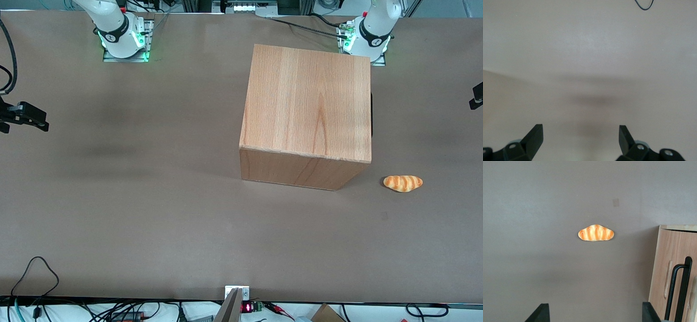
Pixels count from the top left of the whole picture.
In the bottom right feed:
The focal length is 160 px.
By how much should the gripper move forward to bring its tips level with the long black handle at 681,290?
Roughly 21.2 cm.
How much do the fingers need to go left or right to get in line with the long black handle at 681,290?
Something like 19.9 cm to the right.
